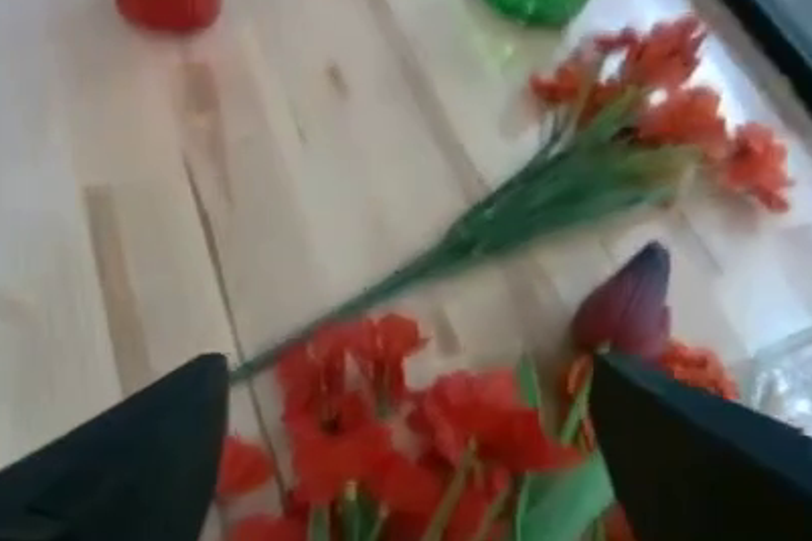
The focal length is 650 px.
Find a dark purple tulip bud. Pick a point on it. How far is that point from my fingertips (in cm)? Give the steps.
Where the fingertips would meet: at (425, 384), depth ~ 10.9 cm
Dark purple tulip bud: at (620, 319), depth ~ 25.1 cm
Ahead = object depth - fingertip depth = 25.1 - 10.9 = 14.2 cm
Right of the fingertips ~ 8.9 cm
Down from the fingertips ~ -0.1 cm
Total distance = sqrt(ahead**2 + right**2 + down**2) = sqrt(14.2**2 + 8.9**2 + (-0.1)**2) = 16.8 cm
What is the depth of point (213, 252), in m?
0.266
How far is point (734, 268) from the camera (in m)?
0.318
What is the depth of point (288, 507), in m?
0.222
